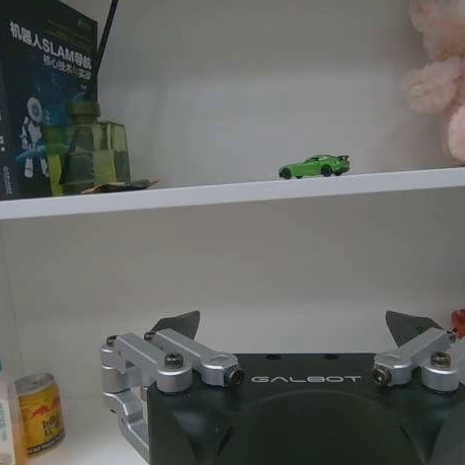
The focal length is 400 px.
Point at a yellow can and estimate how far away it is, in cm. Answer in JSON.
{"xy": [39, 391], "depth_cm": 52.9}
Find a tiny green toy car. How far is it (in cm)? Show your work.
Position in the image: (324, 165)
Edge pixels: (280, 169), (349, 164)
Size in pixels = √((349 − 280)² + (169 − 164)²) = 69 px
Physical size ≈ 7.8 cm
Distance = focal length × physical size / size in pixels = 400 × 7.8 / 69 = 45.2 cm
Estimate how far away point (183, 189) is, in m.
0.40
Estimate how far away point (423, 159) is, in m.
0.62
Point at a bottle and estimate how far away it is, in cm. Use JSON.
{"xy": [87, 158], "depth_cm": 50.7}
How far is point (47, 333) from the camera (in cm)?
66.8
